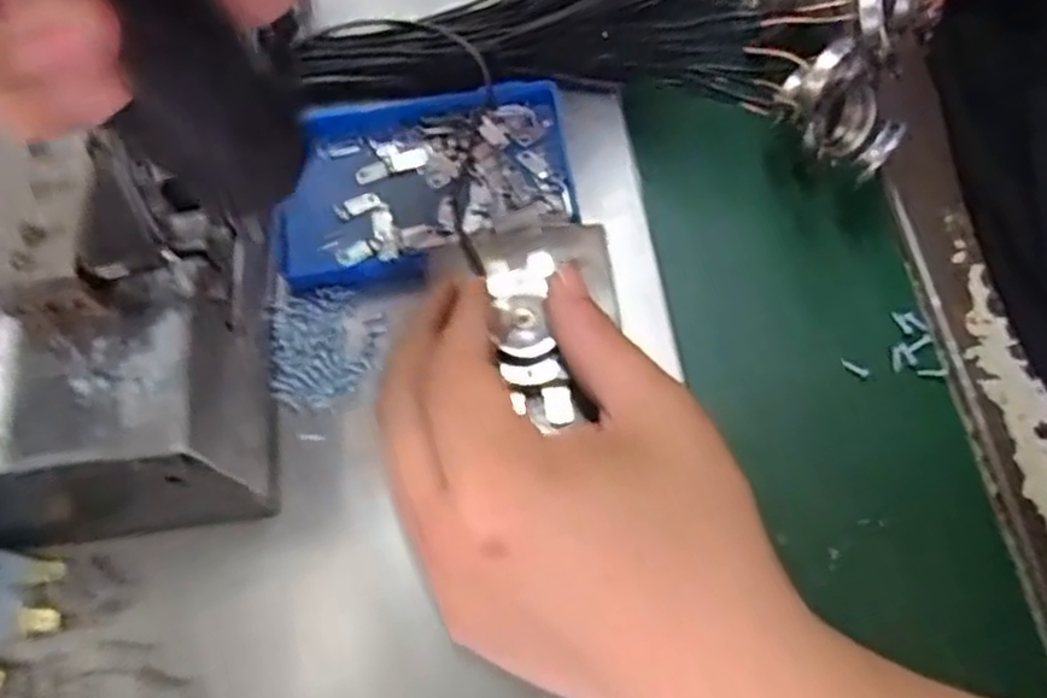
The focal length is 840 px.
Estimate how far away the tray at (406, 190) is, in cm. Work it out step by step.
Edge pixels: (277, 218), (573, 179)
Actual size ≈ 11.6 cm
Size in the image = sqrt((573 - 277)^2 + (218 - 179)^2) = 299 px
Depth = focal length * actual size / size in the image = 840 * 11.6 / 299 = 32.6 cm
